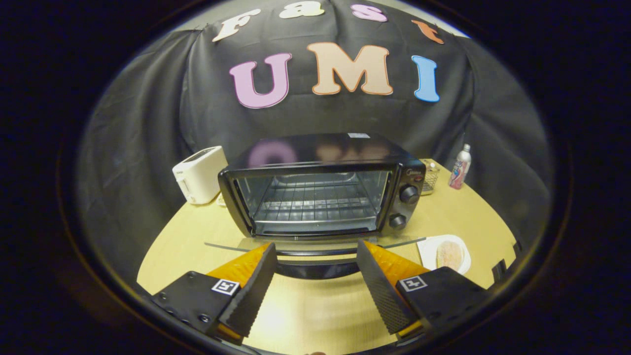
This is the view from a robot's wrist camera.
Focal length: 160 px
pixel x=310, y=297/pixel x=306, y=93 closer to camera:
pixel x=310, y=297
pixel x=410, y=112 z distance from camera:
60 cm
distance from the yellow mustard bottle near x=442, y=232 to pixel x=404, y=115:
can't see any yellow mustard bottle
true distance pixel x=185, y=209 to the white pop-up toaster near x=199, y=174:
15 cm
white plate pixel:
x=429, y=249
toaster oven visible:
true
